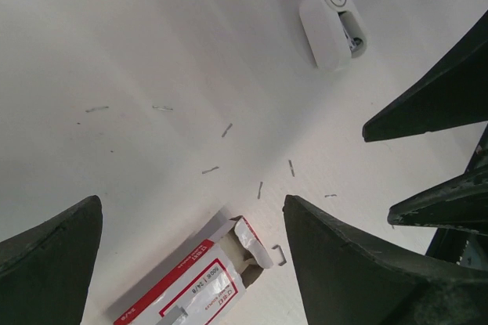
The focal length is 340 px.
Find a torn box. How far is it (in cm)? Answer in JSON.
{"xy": [177, 312], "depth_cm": 17.5}
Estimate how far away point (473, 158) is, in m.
0.375
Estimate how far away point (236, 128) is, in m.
0.227
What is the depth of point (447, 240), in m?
0.339
